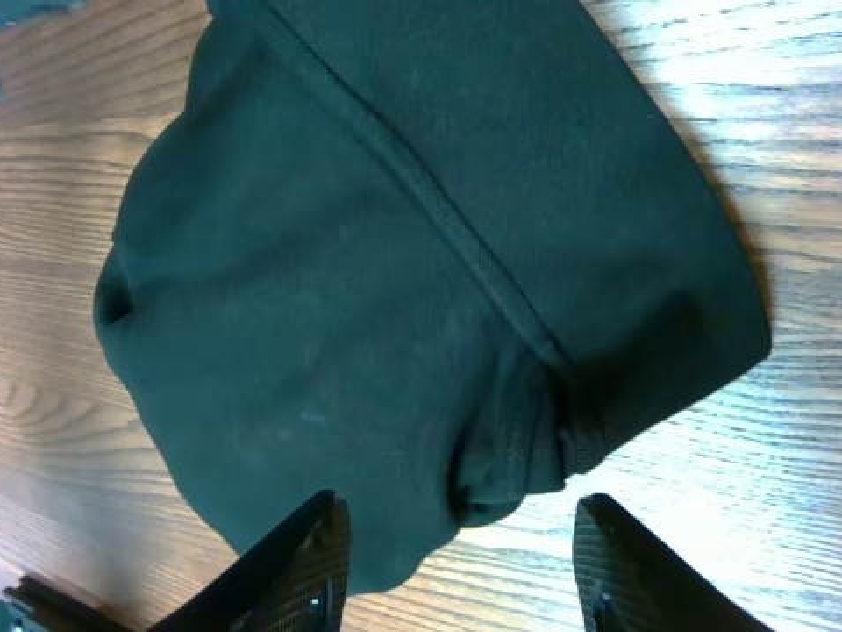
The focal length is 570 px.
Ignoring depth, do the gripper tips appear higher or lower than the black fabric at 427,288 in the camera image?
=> lower
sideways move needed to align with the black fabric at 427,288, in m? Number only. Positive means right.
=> -0.012
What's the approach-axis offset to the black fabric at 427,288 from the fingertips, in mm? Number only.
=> 107
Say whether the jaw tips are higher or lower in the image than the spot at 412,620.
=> higher
